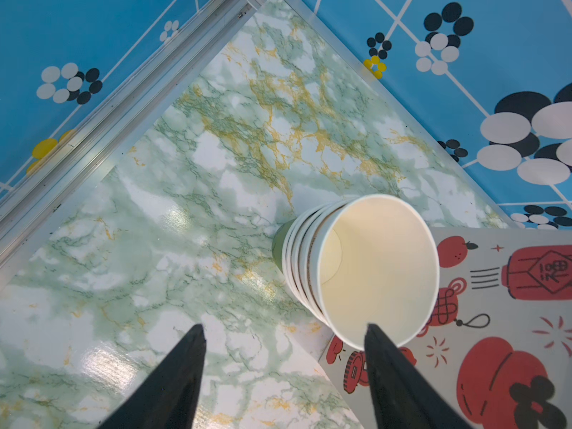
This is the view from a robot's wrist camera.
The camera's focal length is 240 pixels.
From where the picture was taken, pixel (302, 285) is about 16.9 cm away.
Along the camera's viewing axis, pixel (308, 14) is 35.3 cm out.
Seen from the camera, pixel (286, 385) lies at a depth of 31.5 cm.
